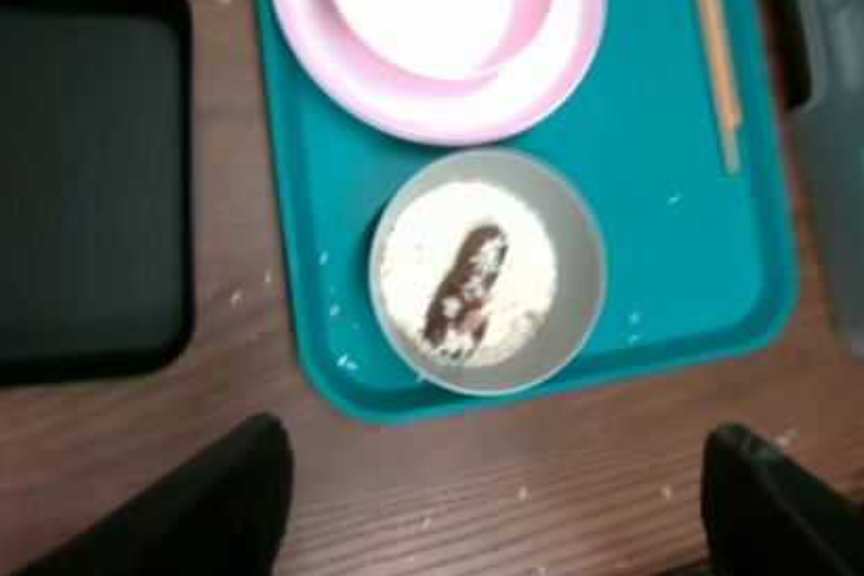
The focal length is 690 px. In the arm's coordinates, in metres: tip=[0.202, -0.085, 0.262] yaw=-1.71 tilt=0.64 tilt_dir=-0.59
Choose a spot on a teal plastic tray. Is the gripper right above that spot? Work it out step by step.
Teal plastic tray: pixel (696, 228)
Going straight down, the gripper lands at: (335, 329)
Error right in the picture: about 0.219 m
Error up in the picture: about 0.060 m
Picture right, in the arm's axes = (cos(yaw), sin(yaw)) = (cos(-1.71), sin(-1.71)) = (-0.139, -0.990)
Picture up, in the arm's axes = (-sin(yaw), cos(yaw)) = (0.990, -0.139)
Move = error right * picture right + error up * picture up = 0.219 * (-0.139, -0.990) + 0.060 * (0.990, -0.139) = (0.029, -0.225) m
Target = tip + move = (0.202, -0.085) + (0.029, -0.225) = (0.231, -0.310) m
Distance to move = sqrt(0.029^2 + (-0.225)^2) = 0.227 m
Lined up (within 0.02 m)? 0.227 >= 0.02, so no
